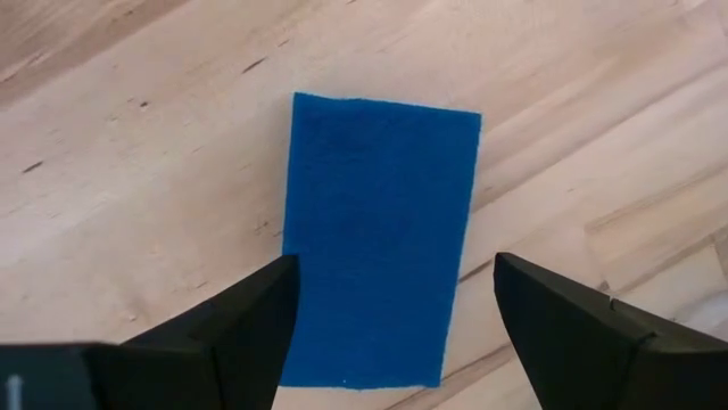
the blue sponge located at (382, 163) lateral offset from the jaws - left 0.2 in
remaining gripper advance to the blue sponge - 1.0 in
wrist frame vert delta from the tool axis to the blue sponge - up 1.1 in
